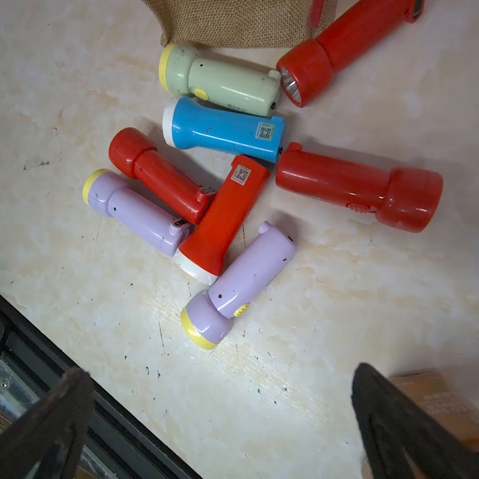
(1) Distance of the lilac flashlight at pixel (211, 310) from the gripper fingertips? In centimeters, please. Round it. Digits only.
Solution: 15
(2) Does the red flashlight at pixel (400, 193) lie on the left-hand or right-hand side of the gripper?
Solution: right
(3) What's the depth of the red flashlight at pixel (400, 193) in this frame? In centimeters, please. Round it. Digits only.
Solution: 20
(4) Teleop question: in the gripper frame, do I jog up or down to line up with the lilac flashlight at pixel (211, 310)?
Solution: down
